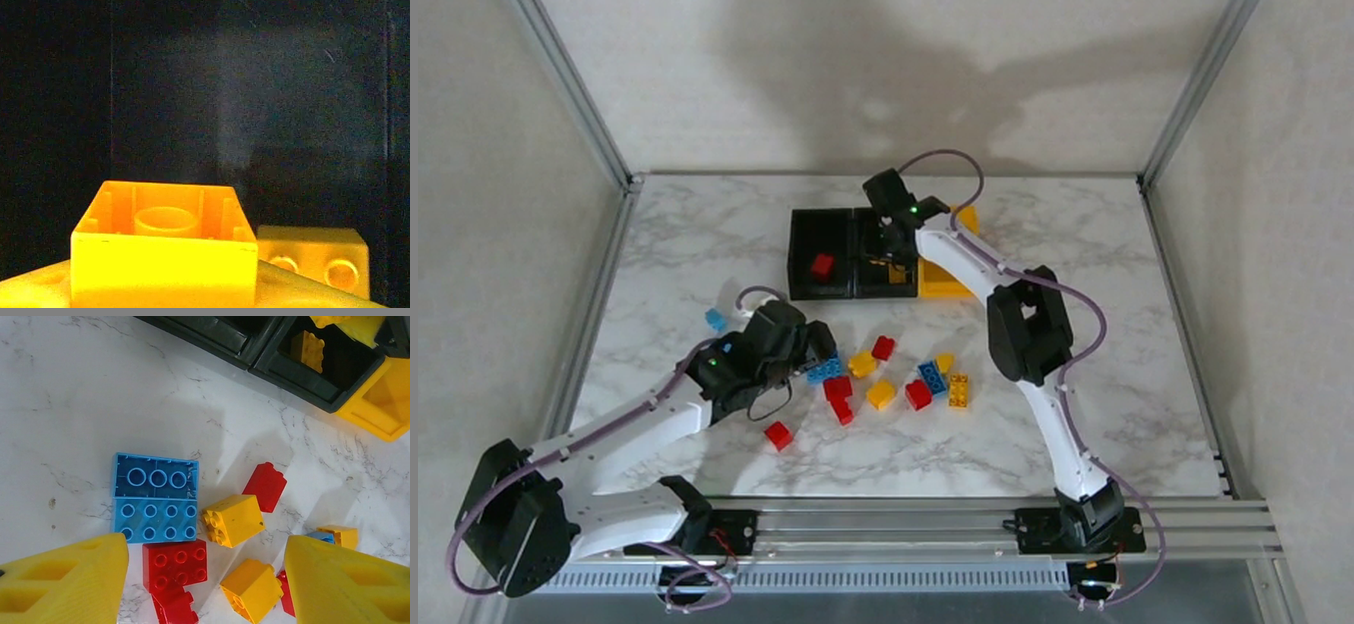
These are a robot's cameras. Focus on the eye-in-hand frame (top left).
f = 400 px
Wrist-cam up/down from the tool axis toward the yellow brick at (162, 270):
up
